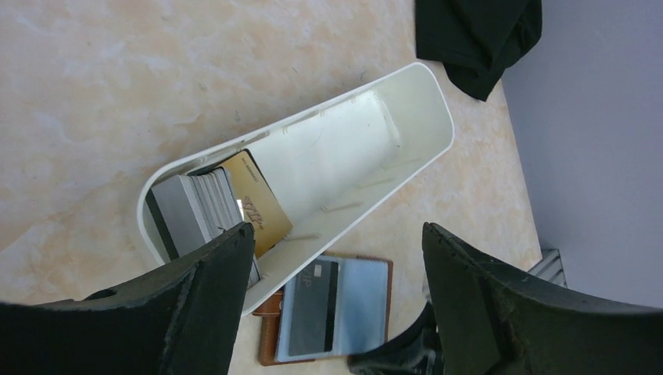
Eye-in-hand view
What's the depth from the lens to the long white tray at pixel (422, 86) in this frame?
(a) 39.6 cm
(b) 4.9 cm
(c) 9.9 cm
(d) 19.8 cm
a
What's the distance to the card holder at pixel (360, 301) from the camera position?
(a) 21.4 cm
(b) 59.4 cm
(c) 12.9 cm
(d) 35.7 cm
d
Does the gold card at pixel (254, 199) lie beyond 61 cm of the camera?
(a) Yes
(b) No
b
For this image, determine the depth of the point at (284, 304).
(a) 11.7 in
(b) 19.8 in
a
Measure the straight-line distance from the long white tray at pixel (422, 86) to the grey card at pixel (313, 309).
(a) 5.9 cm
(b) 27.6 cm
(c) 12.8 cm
b
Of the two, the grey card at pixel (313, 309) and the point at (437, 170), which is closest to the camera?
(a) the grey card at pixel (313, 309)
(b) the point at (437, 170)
a
